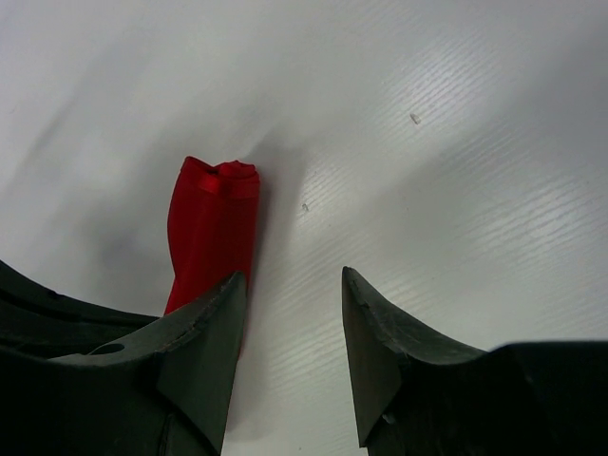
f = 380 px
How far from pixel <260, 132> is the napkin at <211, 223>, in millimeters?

about 84 mm

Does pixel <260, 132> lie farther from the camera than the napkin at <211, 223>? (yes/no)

yes

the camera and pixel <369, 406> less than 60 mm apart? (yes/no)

no

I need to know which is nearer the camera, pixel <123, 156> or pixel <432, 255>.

pixel <432, 255>

